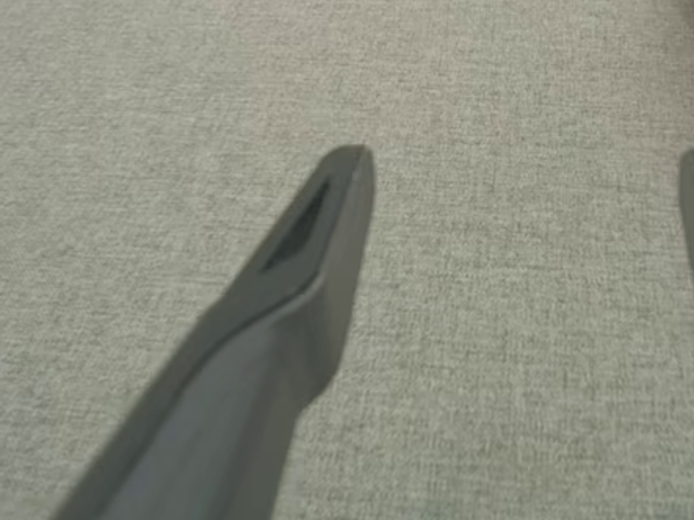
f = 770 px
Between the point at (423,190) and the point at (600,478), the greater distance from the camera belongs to the point at (423,190).
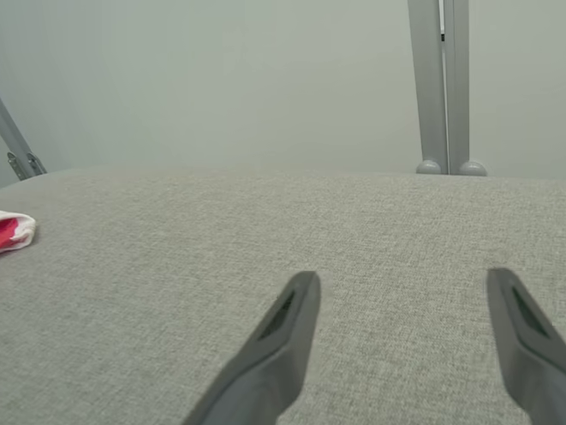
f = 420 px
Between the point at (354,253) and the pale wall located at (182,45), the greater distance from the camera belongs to the pale wall located at (182,45).
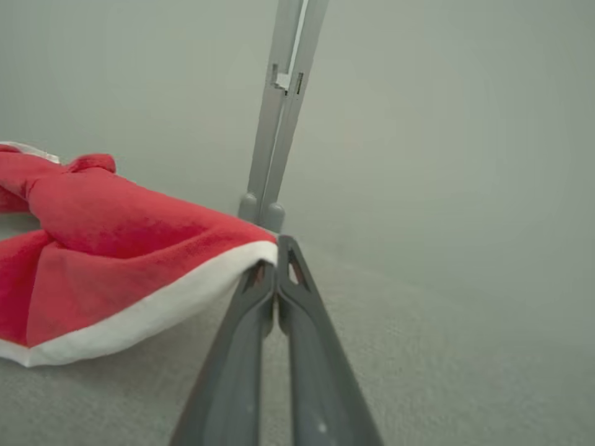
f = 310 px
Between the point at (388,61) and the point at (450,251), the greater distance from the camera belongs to the point at (450,251).
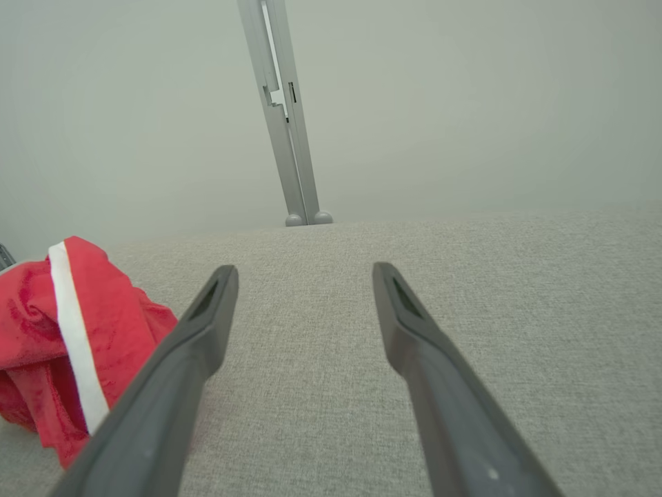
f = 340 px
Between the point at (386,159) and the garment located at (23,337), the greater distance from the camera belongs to the point at (386,159).
